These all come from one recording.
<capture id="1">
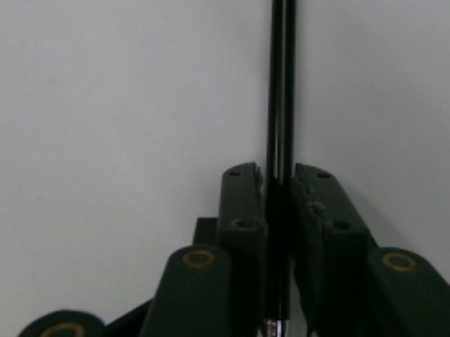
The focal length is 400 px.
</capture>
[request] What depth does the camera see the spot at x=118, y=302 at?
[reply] around 4.4 in
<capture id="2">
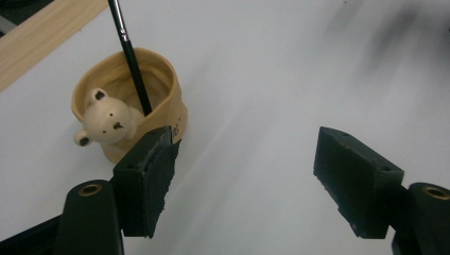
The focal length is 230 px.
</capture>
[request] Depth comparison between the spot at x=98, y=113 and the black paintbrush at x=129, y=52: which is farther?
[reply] the black paintbrush at x=129, y=52
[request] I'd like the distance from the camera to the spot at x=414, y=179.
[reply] around 9.1 in
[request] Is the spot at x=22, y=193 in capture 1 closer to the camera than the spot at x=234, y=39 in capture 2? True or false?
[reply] true
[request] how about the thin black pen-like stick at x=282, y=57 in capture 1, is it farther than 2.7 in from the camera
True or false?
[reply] true
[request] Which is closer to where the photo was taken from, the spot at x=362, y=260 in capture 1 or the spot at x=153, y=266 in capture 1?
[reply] the spot at x=362, y=260 in capture 1
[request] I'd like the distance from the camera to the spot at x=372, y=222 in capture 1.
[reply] around 4.4 in
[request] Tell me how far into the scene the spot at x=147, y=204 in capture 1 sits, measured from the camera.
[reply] around 4.5 in
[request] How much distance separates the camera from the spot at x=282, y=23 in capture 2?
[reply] around 12.2 in
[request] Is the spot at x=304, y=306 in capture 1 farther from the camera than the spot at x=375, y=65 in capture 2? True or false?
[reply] false
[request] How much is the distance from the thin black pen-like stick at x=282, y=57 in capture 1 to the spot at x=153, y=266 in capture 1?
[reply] around 2.8 in
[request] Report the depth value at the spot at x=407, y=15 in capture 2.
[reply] around 12.9 in
